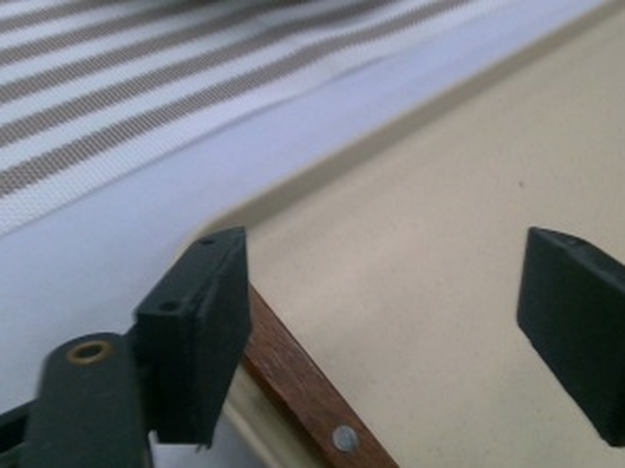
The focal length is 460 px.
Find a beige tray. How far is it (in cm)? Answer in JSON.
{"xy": [611, 140], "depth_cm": 22.0}
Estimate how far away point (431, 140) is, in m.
0.198
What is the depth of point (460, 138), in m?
0.202
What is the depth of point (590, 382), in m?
0.078
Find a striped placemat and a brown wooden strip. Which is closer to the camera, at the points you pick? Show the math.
Striped placemat: pixel (49, 92), depth ≈ 18.2 cm
Brown wooden strip: pixel (304, 394), depth ≈ 11.7 cm
Comparison: 11.7 < 18.2
Closer to the camera: brown wooden strip
